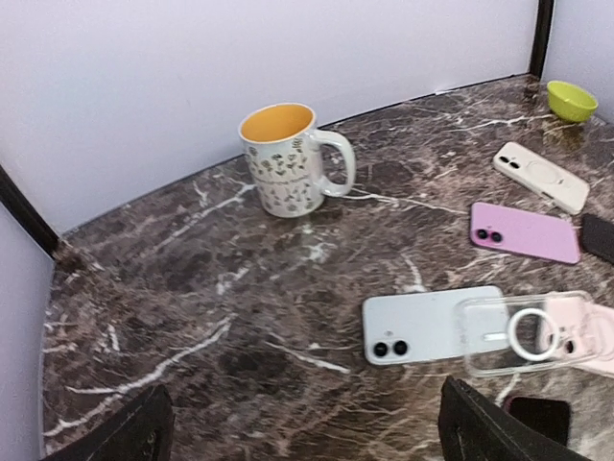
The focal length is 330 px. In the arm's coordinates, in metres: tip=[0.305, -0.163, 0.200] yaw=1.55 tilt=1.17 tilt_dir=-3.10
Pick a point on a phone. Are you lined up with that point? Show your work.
Phone: pixel (500, 228)
Going straight down, the gripper lands at: (339, 451)
Offset right in the picture ~ 0.210 m
Offset up in the picture ~ 0.209 m
Picture right, in the arm's axes = (cos(yaw), sin(yaw)) = (cos(1.55), sin(1.55)) = (0.021, 1.000)
Picture up, in the arm's axes = (-sin(yaw), cos(yaw)) = (-1.000, 0.021)
Move = offset right * picture right + offset up * picture up = 0.210 * (0.021, 1.000) + 0.209 * (-1.000, 0.021) = (-0.205, 0.214) m
Target = tip + move = (0.305, -0.163) + (-0.205, 0.214) = (0.100, 0.051) m
Distance to move = sqrt((-0.205)**2 + 0.214**2) = 0.296 m
Lined up (within 0.02 m)? 0.296 >= 0.02, so no
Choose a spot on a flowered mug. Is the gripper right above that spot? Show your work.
Flowered mug: pixel (295, 170)
Going straight down, the gripper lands at: (339, 451)
Offset right in the picture ~ -0.024 m
Offset up in the picture ~ 0.267 m
Picture right, in the arm's axes = (cos(yaw), sin(yaw)) = (cos(1.55), sin(1.55)) = (0.021, 1.000)
Picture up, in the arm's axes = (-sin(yaw), cos(yaw)) = (-1.000, 0.021)
Move = offset right * picture right + offset up * picture up = -0.024 * (0.021, 1.000) + 0.267 * (-1.000, 0.021) = (-0.268, -0.018) m
Target = tip + move = (0.305, -0.163) + (-0.268, -0.018) = (0.037, -0.181) m
Distance to move = sqrt((-0.268)**2 + (-0.018)**2) = 0.269 m
Lined up (within 0.02 m)? 0.269 >= 0.02, so no
